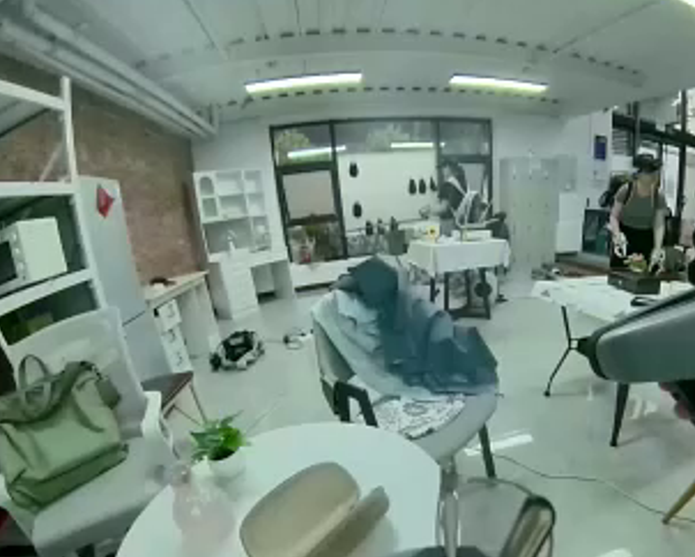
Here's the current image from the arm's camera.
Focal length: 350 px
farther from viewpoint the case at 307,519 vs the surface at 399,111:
surface at 399,111
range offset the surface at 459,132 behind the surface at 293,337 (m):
2.0
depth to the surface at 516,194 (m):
4.9
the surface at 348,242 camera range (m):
5.3
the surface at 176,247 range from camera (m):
4.2
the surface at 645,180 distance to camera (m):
2.1
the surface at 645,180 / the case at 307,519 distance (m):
3.0
